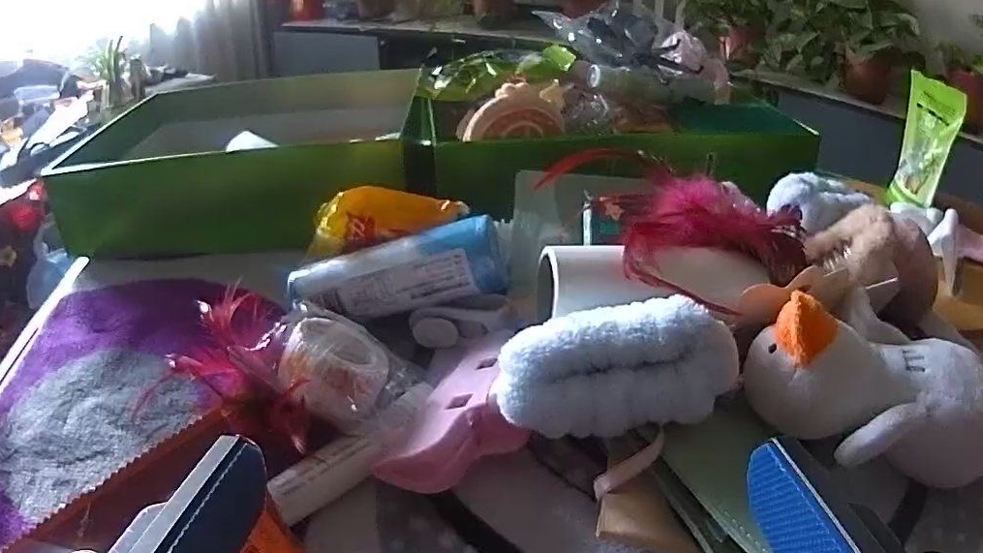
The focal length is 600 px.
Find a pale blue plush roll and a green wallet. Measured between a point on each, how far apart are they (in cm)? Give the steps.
Pale blue plush roll: pixel (602, 370), depth ≈ 19.8 cm
Green wallet: pixel (699, 476), depth ≈ 18.7 cm
Difference across the image ≈ 4.9 cm
Depth difference = 19.8 - 18.7 = 1.1 cm
Total distance = √(difference across the image² + depth difference²) = √(4.9² + 1.1²) = 5.0 cm
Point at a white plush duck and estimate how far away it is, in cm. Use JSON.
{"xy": [920, 405], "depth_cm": 17.9}
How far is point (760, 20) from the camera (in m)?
1.322
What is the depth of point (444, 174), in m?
0.357
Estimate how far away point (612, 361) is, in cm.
19.6
